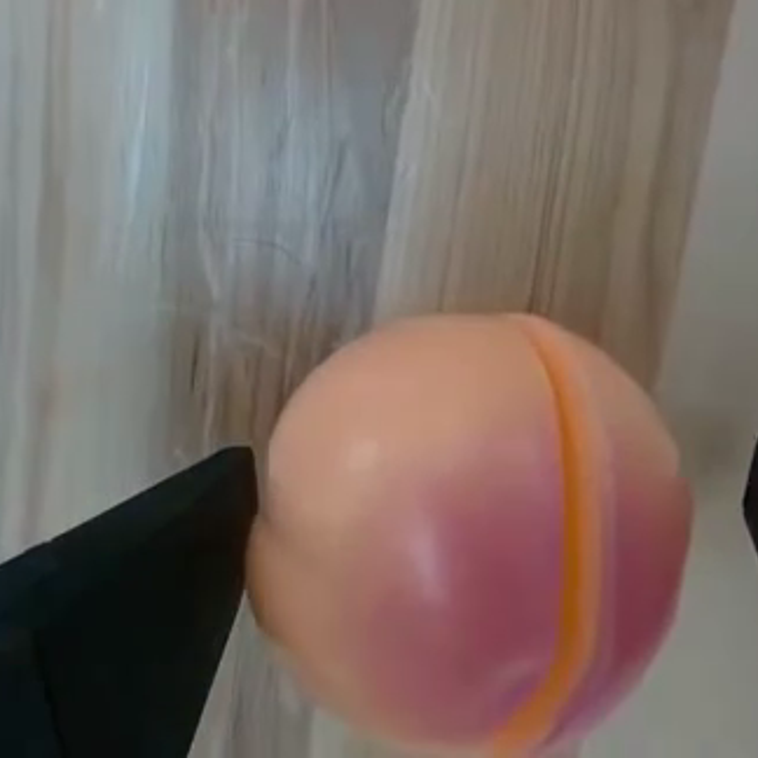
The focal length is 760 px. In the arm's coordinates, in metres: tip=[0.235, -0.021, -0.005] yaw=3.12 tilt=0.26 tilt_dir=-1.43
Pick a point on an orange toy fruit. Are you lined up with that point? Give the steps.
Orange toy fruit: pixel (469, 550)
Spot straight below the gripper: (495, 477)
Error right in the picture ≈ -0.004 m
Error up in the picture ≈ 0.001 m
Picture right, in the arm's axes = (cos(yaw), sin(yaw)) = (cos(3.12), sin(3.12)) = (-1.000, 0.022)
Picture up, in the arm's axes = (-sin(yaw), cos(yaw)) = (-0.022, -1.000)
Move = error right * picture right + error up * picture up = -0.004 * (-1.000, 0.022) + 0.001 * (-0.022, -1.000) = (0.004, -0.001) m
Goal = tip + move = (0.235, -0.021) + (0.004, -0.001) = (0.239, -0.022) m
Length of the move = sqrt(0.004^2 + (-0.001)^2) = 0.004 m
Lined up (within 0.02 m)? 0.004 < 0.02, so yes
